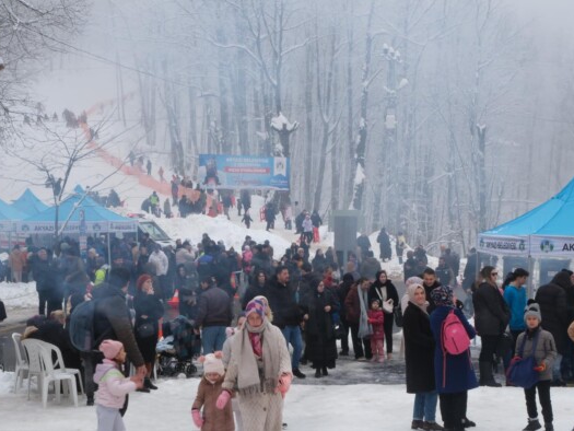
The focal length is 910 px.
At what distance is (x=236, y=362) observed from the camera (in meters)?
7.70

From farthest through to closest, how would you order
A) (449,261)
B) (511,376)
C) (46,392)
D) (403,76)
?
(403,76), (449,261), (46,392), (511,376)

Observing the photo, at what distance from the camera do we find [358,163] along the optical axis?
45303 mm

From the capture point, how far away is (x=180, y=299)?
1567 centimetres

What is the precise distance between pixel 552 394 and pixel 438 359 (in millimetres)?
3485

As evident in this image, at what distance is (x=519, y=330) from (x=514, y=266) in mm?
8379

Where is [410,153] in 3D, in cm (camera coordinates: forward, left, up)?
(5928, -802, 401)

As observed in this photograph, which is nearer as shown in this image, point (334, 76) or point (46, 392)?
point (46, 392)

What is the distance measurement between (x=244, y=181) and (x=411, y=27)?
1722cm

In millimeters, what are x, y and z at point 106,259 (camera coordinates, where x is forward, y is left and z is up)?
(27516, 5476, -1344)

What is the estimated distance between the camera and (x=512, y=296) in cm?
1297

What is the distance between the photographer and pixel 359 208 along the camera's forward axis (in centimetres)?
4568

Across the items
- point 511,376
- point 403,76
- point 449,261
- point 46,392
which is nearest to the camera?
point 511,376

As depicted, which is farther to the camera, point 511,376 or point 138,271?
point 138,271

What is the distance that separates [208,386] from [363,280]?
7573 mm

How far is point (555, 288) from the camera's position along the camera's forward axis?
12612mm

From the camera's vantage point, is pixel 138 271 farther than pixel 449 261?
No

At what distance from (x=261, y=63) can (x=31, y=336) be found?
119ft

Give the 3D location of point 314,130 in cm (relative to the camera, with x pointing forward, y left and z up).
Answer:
(6133, -184, 571)

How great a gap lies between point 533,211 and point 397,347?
11.5 feet

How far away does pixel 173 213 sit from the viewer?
150 ft

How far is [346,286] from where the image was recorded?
51.4ft

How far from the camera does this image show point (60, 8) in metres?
26.6
